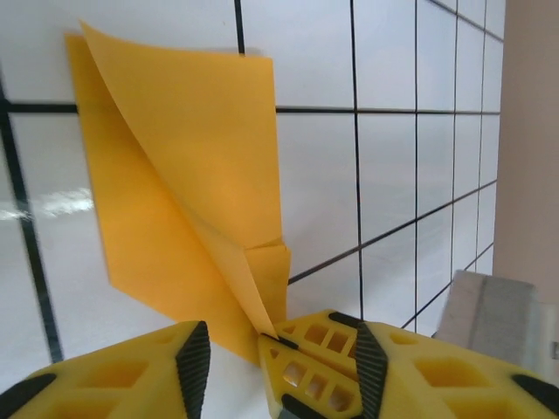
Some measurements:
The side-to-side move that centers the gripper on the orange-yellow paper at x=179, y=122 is 4.4 cm to the left.
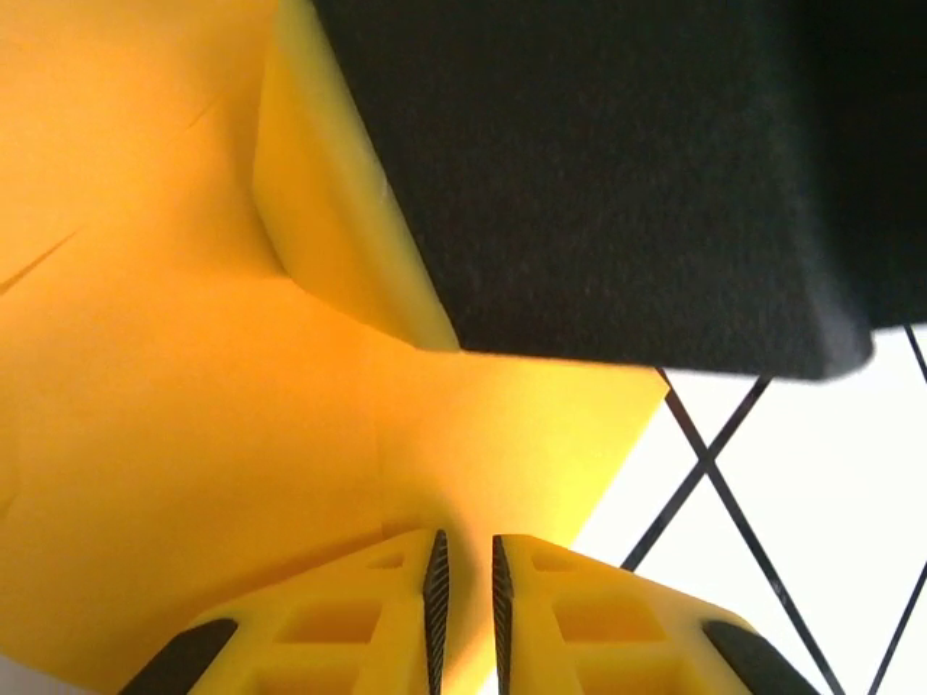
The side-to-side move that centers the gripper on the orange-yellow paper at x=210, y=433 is 3.6 cm to the left.
